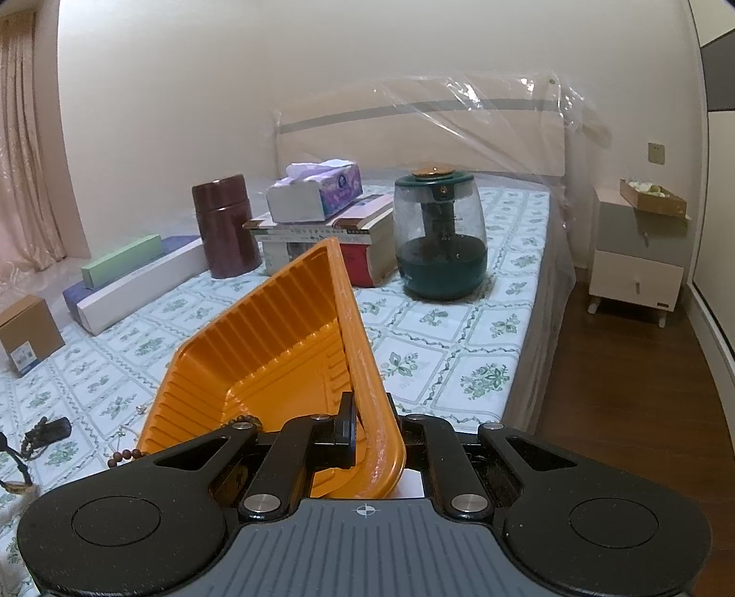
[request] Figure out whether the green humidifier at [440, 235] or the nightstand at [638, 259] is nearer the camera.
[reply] The green humidifier
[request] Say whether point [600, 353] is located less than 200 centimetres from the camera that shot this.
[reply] Yes
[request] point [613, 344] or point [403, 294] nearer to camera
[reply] Point [403, 294]
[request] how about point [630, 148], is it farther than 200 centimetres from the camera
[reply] No
